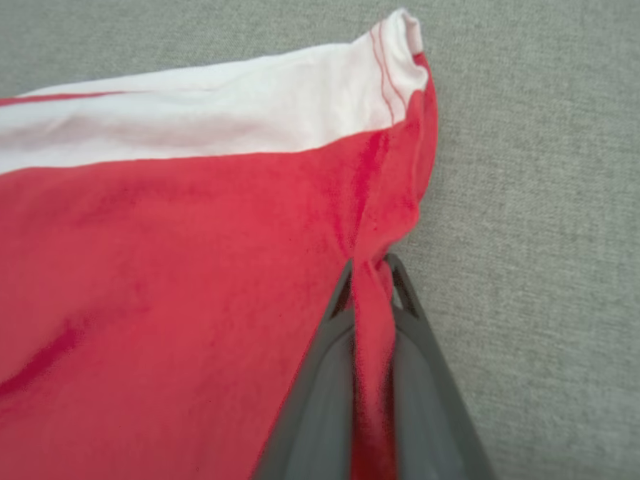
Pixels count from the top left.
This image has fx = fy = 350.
From the camera's viewpoint, the farther of pixel (386, 106) and pixel (218, 72) is pixel (218, 72).
When pixel (374, 238) and pixel (36, 274) are compared by camera distance, the farther is pixel (36, 274).
Pixel (218, 72) and pixel (36, 274) sit about 9.6 cm from each other.
The direct distance between pixel (201, 456) and pixel (386, 106) works out to 11.6 cm.
Measured from the camera, pixel (201, 456) is 9.8 cm away.
Pixel (465, 219) lies at roughly 10.9 cm from the camera.
